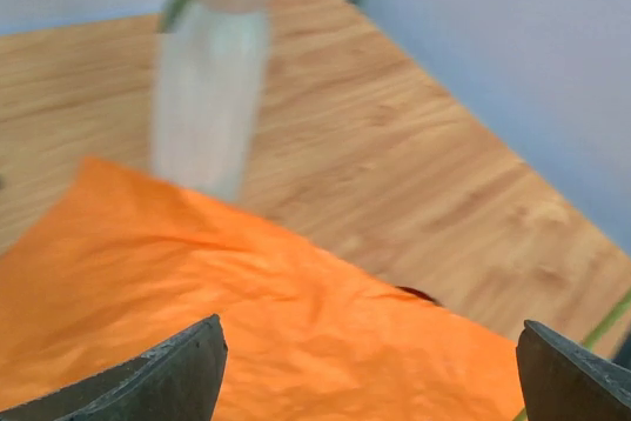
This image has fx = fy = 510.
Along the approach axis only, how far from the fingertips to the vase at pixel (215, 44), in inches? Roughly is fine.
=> 10
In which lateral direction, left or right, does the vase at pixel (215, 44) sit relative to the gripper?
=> left
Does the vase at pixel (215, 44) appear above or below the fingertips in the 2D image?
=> above
